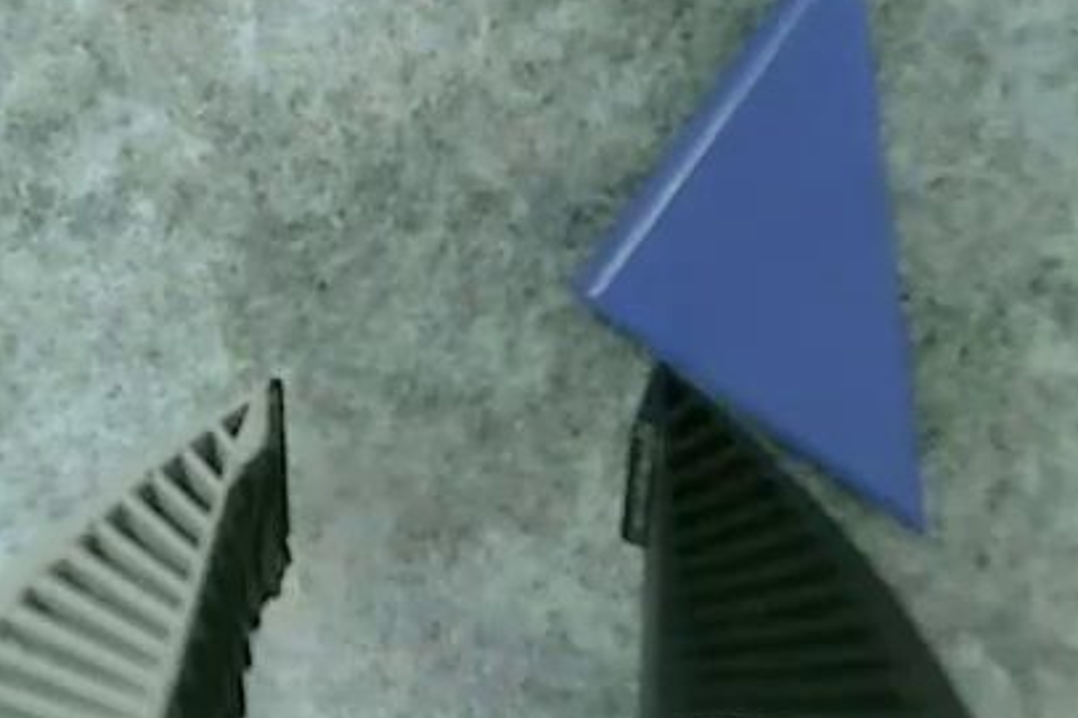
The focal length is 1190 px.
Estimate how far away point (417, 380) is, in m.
0.137
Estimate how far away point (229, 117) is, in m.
0.132
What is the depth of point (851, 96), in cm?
12.8
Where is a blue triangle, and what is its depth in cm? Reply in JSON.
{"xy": [745, 268], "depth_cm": 13.0}
